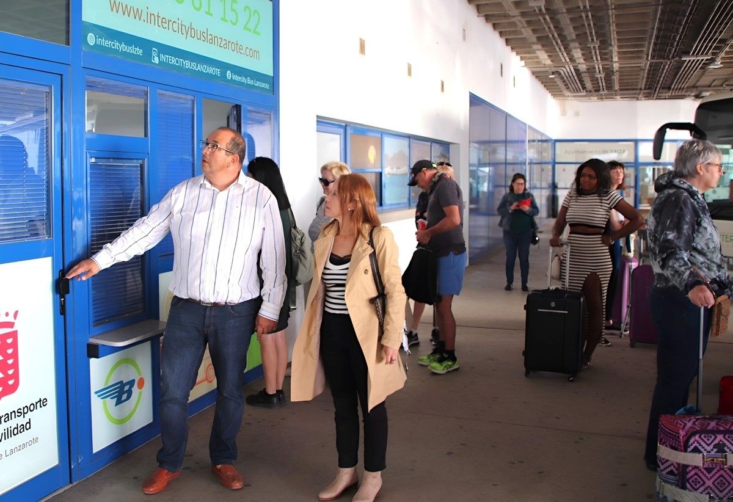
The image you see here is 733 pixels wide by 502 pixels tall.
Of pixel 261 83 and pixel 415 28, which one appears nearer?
pixel 261 83

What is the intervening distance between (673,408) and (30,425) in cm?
304

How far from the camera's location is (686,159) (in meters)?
3.54

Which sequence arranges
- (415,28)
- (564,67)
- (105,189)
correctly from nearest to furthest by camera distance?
1. (105,189)
2. (415,28)
3. (564,67)

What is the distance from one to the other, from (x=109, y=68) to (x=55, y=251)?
3.22 feet

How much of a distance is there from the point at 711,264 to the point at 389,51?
19.3 feet

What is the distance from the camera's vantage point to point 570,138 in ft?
95.3

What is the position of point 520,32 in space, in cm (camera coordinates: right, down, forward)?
(330, -470, 1570)

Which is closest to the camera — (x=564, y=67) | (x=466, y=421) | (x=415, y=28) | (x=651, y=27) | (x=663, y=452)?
(x=663, y=452)

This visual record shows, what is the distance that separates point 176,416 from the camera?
3.48 meters

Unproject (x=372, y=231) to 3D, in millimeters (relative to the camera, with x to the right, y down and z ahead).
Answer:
(29, -89, 3273)

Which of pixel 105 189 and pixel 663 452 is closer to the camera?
pixel 663 452

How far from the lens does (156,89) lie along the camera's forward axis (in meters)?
4.11

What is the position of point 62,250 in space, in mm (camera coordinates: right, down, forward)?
(-1424, -4, 3426)

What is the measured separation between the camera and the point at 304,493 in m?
3.53

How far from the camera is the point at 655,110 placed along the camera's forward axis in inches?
1095

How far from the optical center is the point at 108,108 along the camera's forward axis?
3.74 m

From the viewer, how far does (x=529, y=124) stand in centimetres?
2128

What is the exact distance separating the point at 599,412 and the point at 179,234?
9.75ft

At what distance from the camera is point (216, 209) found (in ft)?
11.4

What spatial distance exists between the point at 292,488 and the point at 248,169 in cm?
198

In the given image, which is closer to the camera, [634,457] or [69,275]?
[69,275]

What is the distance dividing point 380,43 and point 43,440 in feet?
20.1
